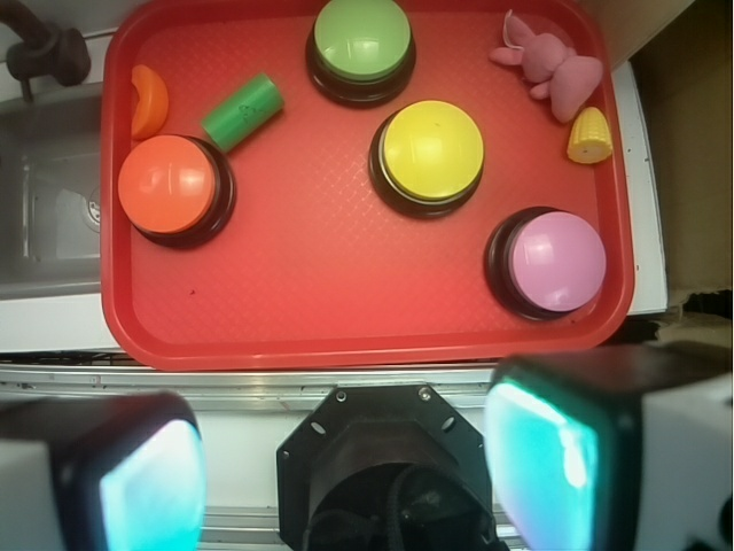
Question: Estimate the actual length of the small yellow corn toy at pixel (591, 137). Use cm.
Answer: 5

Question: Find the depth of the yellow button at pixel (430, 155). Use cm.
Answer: 27

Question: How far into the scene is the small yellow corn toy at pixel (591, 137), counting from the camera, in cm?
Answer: 28

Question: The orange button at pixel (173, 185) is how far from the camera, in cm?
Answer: 26

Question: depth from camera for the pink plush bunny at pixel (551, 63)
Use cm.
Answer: 28

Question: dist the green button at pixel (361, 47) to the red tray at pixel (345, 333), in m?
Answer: 0.21

